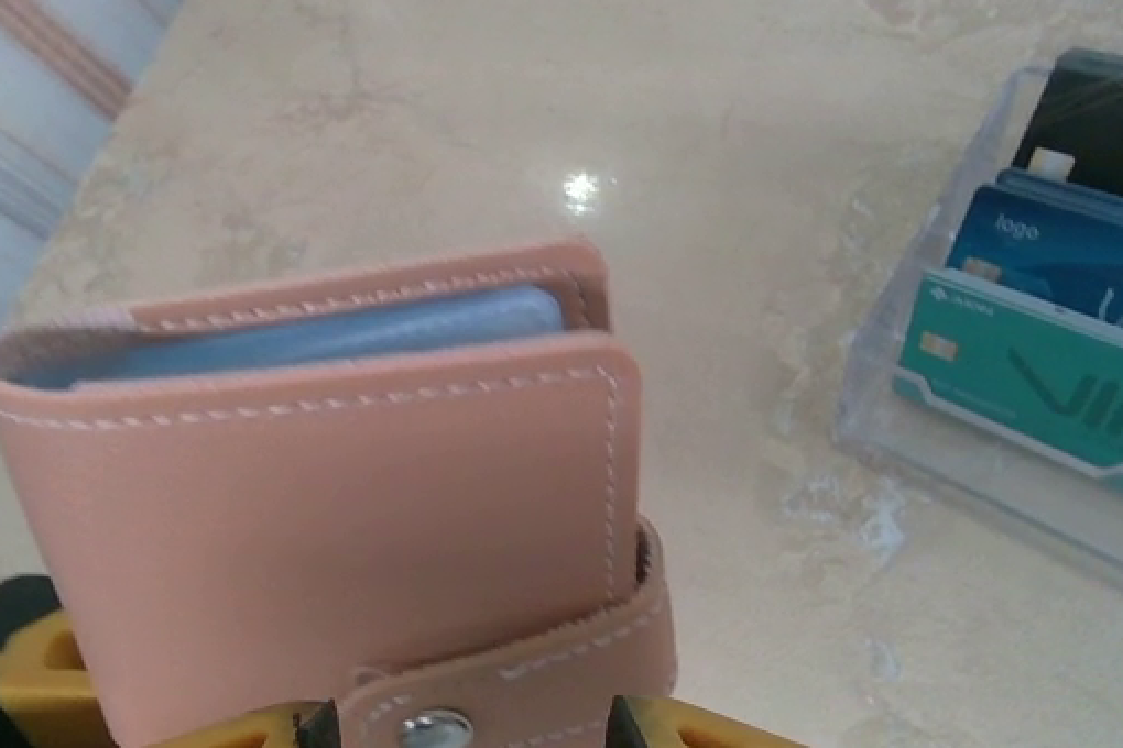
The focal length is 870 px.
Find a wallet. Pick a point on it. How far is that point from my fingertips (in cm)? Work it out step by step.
Where the fingertips would meet: pixel (474, 738), depth ~ 9.4 cm
Wallet: pixel (401, 535), depth ~ 9.8 cm
Forward = object depth - fingertip depth = 9.8 - 9.4 = 0.4 cm
Right of the fingertips ~ -0.8 cm
Down from the fingertips ~ -2.2 cm
Total distance = sqrt(forward**2 + right**2 + down**2) = sqrt(0.4**2 + (-0.8)**2 + (-2.2)**2) = 2.4 cm
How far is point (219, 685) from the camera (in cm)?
11.0
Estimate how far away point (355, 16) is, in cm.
52.3
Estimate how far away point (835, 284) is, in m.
0.333
